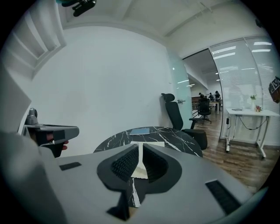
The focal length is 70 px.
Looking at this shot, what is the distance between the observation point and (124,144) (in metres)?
0.502

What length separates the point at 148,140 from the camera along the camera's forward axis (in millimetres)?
526

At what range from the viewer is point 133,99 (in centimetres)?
87.4

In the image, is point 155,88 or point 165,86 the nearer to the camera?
point 155,88

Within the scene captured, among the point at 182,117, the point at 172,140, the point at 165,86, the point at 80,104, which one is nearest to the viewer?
the point at 172,140

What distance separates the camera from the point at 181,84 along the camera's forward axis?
1424 mm

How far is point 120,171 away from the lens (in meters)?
0.060

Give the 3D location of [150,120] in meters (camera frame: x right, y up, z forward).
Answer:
(0.170, -0.138, 1.018)

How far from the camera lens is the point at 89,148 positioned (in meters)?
0.595

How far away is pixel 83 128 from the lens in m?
0.578

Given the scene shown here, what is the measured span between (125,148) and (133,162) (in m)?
0.027

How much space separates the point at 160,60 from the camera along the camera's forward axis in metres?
1.143

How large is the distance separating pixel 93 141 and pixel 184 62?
2.979m

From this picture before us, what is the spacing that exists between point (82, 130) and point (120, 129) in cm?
45.1

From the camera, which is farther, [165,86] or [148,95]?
[165,86]

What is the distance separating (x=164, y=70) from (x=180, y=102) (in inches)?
29.09

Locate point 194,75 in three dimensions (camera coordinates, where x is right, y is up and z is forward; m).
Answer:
(2.549, 1.678, 2.318)

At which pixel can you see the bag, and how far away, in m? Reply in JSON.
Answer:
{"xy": [139, 172], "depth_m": 0.244}
